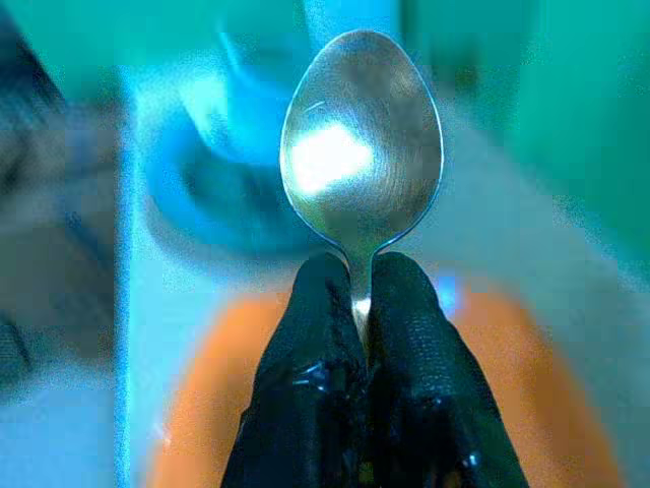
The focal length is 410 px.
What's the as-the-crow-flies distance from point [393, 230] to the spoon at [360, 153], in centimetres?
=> Best guess: 2.3 cm.
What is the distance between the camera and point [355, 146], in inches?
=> I'd say 4.4 in.
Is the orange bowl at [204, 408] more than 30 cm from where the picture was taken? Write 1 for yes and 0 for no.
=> 0
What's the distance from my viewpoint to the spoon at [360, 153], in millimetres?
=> Looks like 112 mm.
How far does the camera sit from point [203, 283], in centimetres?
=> Approximately 25.9 cm.
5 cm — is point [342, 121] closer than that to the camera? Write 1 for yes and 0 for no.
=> 0
